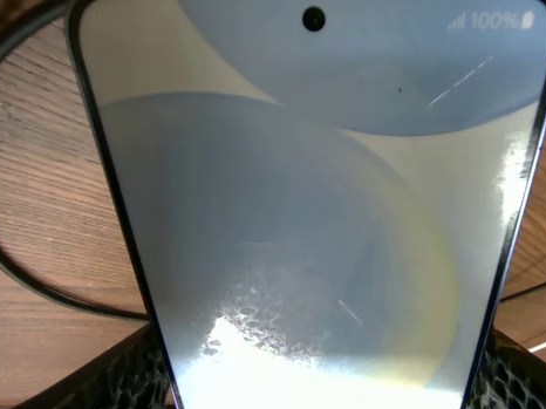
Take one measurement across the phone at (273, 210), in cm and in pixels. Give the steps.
Real span ≈ 7.3 cm
Endpoints: (118, 210), (524, 210)
Span in pixels = 524 − 118 = 406 px
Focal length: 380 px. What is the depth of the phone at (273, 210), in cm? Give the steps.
Depth = focal length × real span ÷ span in pixels = 380 × 7.3 ÷ 406 = 6.8 cm
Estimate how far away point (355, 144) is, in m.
0.063
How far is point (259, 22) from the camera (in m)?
0.055
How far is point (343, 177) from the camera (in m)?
0.065
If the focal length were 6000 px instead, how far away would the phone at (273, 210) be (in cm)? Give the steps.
Depth = focal length × real span ÷ span in pixels = 6000 × 7.3 ÷ 406 = 107.9 cm
